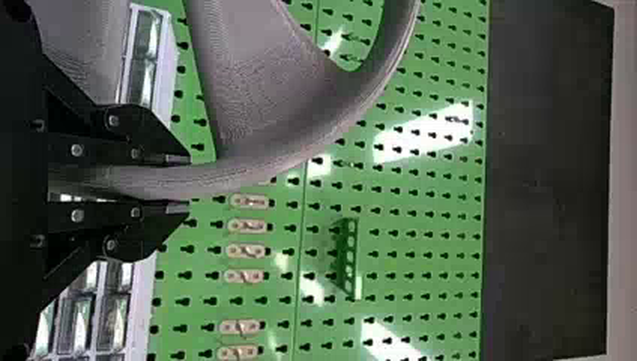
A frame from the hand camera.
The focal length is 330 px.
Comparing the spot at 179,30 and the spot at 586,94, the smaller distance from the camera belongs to the spot at 179,30.
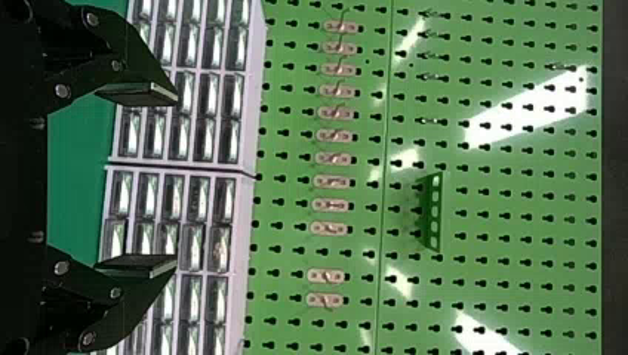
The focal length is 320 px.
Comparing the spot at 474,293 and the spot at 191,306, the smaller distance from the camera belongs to the spot at 191,306.
